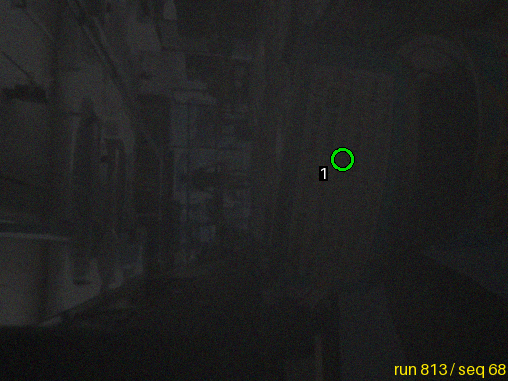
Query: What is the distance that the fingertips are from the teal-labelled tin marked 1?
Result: Around 3.3cm to the teal-labelled tin marked 1.
